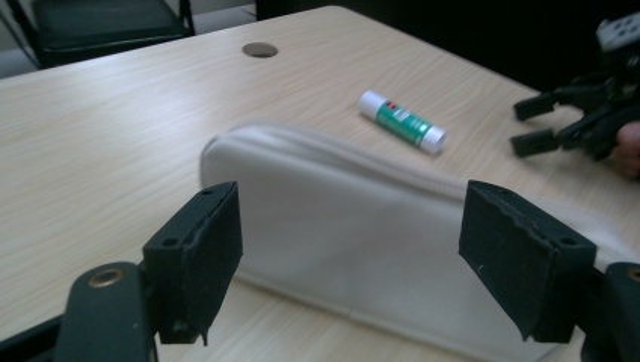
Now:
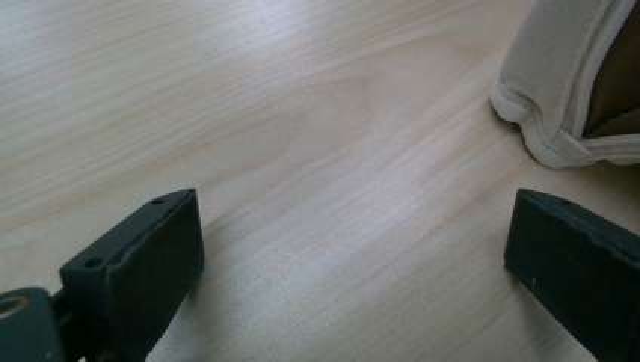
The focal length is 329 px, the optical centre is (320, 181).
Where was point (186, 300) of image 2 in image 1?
on the gripper
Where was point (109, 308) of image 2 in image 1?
on the gripper
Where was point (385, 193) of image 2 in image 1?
out of view
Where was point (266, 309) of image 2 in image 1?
out of view
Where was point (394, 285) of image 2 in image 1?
out of view
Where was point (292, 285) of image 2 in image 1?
out of view
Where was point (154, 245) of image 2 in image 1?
on the gripper
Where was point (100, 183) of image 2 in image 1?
out of view
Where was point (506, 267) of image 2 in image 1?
on the gripper
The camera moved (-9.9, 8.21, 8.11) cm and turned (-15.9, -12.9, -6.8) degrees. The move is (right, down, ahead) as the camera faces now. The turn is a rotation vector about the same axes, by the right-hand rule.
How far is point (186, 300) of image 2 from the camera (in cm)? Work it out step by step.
Same point in image 1: it moves with the camera, so can't triangulate
Depth: about 9.8 cm
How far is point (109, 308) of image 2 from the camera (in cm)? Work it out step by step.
Same point in image 1: it moves with the camera, so can't triangulate
Depth: about 5.4 cm
